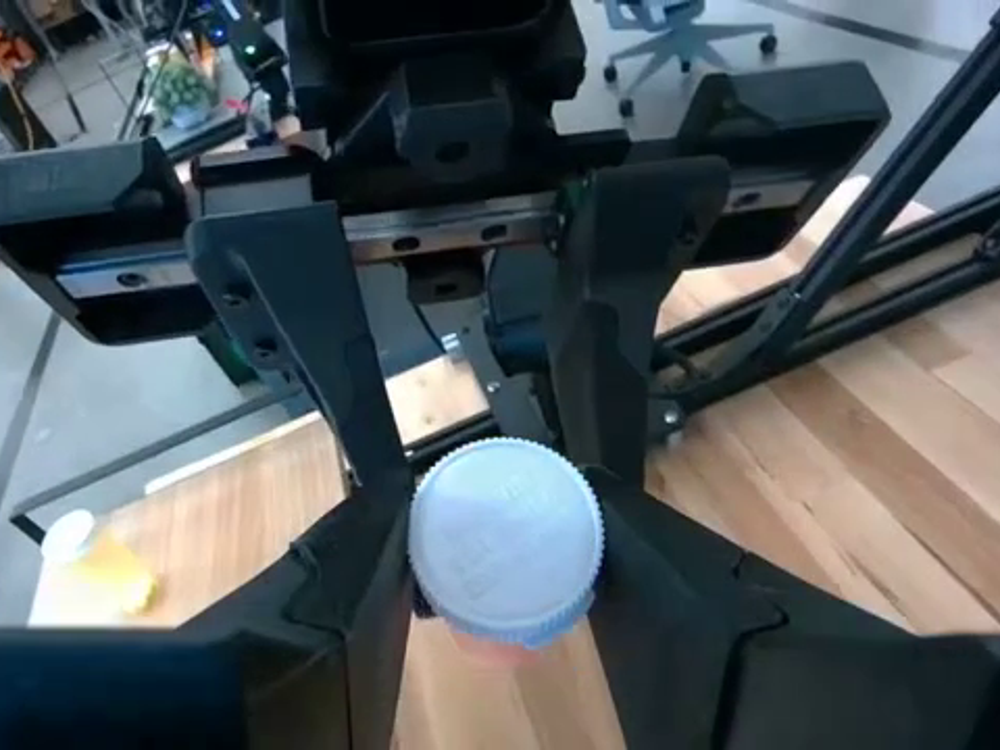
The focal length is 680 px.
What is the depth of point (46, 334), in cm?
301.5
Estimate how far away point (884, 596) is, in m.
0.377
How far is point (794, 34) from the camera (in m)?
2.833
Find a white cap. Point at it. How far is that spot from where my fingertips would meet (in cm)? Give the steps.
Where the fingertips would meet: pixel (507, 499), depth ≈ 11.0 cm
White cap: pixel (503, 540), depth ≈ 9.0 cm
Forward = object depth - fingertip depth = 9.0 - 11.0 = -2.0 cm
Right of the fingertips ≈ -0.2 cm
Down from the fingertips ≈ 0.2 cm
Distance = √(forward² + right² + down²) = √((-2.0)² + (-0.2)² + 0.2²) = 2.0 cm
